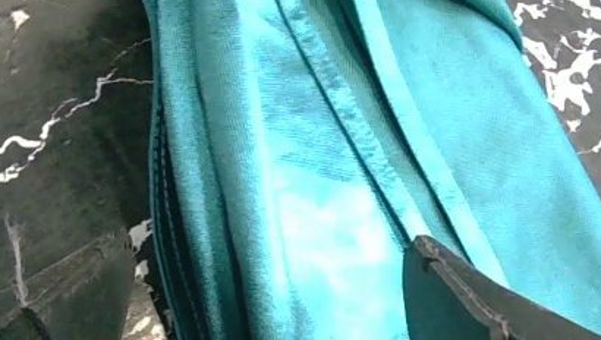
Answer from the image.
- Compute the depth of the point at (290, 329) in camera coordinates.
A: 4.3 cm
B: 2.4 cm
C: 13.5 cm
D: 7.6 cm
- C
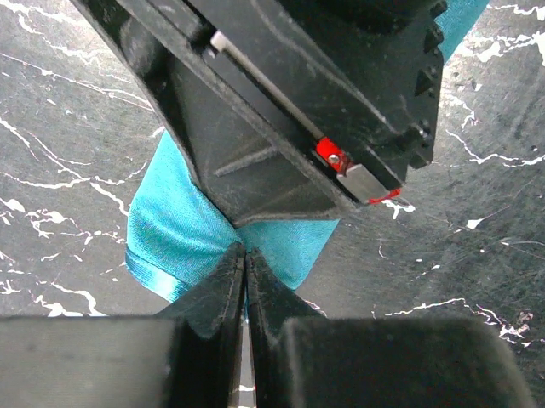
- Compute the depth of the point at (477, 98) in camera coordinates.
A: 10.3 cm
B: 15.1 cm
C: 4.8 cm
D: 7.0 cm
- B
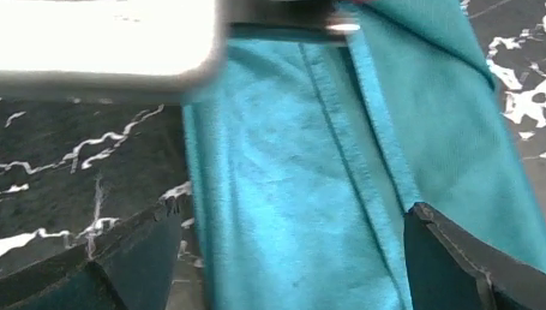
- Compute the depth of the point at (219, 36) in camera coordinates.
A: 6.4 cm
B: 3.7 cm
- A
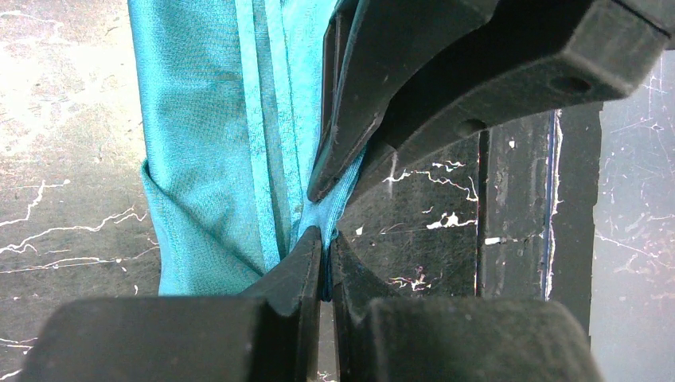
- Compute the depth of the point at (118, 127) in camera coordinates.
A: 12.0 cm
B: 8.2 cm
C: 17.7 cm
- C
